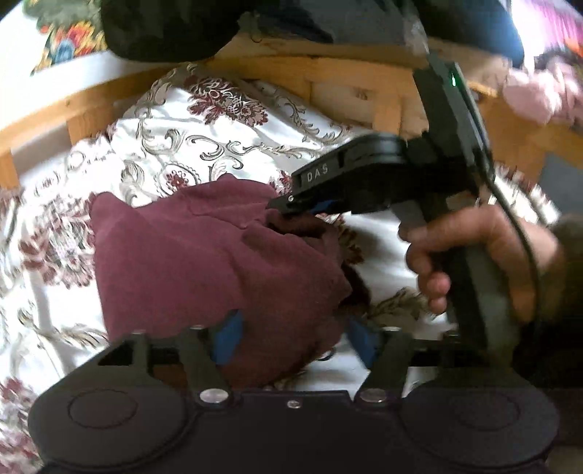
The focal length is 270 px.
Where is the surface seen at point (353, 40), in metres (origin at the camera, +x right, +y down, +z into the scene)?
(0.090, -0.325, 0.320)

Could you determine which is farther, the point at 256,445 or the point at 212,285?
the point at 212,285

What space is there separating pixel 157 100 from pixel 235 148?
0.718 feet

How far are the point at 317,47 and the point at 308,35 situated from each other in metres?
0.062

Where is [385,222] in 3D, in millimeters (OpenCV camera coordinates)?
(96, -32, 281)

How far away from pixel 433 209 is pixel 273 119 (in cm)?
35.8

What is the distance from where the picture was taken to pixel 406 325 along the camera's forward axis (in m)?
0.204

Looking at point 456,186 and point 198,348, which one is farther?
point 456,186

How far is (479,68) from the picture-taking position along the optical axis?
0.288 metres

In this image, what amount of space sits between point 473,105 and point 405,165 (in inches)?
2.32

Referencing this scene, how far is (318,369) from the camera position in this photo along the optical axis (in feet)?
0.590

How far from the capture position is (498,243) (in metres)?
0.120

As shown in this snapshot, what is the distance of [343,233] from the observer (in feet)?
0.939

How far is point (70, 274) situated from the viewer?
243 millimetres

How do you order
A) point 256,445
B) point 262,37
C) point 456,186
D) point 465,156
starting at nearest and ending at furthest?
point 256,445
point 465,156
point 456,186
point 262,37

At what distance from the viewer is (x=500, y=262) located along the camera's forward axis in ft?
0.404

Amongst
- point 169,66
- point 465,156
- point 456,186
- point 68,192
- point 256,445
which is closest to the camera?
point 256,445

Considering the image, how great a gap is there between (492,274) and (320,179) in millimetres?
121

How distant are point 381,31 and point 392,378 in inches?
16.73

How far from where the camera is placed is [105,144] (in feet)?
1.224

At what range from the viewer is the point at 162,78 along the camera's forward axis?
16.83 inches

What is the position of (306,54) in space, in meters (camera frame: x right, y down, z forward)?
(0.021, -0.372, 0.417)
